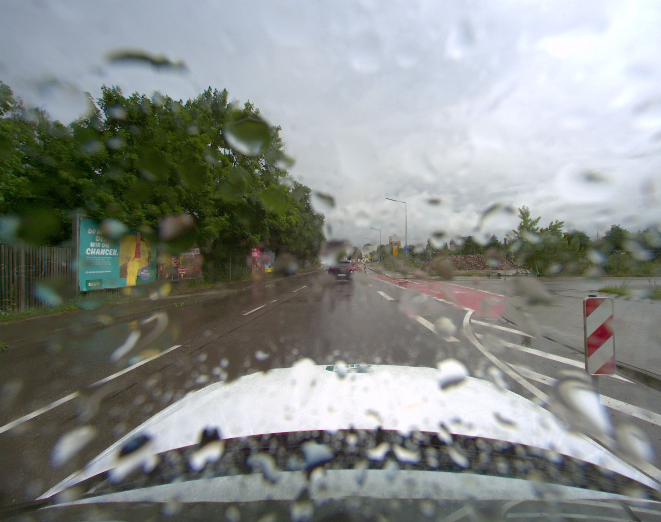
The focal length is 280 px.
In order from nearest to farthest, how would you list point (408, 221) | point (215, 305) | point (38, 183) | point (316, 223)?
point (38, 183)
point (215, 305)
point (408, 221)
point (316, 223)

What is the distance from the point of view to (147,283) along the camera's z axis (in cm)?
1306

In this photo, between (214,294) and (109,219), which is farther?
(214,294)

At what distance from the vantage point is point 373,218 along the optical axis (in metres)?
39.8

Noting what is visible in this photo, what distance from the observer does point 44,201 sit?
10754mm

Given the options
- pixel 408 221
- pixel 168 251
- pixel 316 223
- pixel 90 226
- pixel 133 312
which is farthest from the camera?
pixel 316 223

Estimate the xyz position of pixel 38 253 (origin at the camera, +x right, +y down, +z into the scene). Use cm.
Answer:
(-867, -21, 895)

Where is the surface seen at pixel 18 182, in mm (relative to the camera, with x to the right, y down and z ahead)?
(-9019, -2267, 8723)

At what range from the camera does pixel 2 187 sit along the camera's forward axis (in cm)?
772

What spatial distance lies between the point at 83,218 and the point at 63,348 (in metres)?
4.26

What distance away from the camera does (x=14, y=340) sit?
590cm

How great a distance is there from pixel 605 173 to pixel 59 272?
13.7 m

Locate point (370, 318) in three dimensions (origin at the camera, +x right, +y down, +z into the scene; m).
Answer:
(1.06, 1.43, 7.18)

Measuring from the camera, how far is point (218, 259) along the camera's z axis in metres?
19.2

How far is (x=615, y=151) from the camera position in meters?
3.41

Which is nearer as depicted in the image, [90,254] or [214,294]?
[90,254]

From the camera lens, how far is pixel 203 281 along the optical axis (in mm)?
17455

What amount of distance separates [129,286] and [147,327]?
2.10 m

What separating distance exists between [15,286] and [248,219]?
1048 centimetres

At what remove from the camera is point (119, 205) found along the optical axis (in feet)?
35.9

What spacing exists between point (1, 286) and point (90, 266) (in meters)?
2.45

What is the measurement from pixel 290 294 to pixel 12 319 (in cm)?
821

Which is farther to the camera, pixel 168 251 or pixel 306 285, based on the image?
pixel 306 285
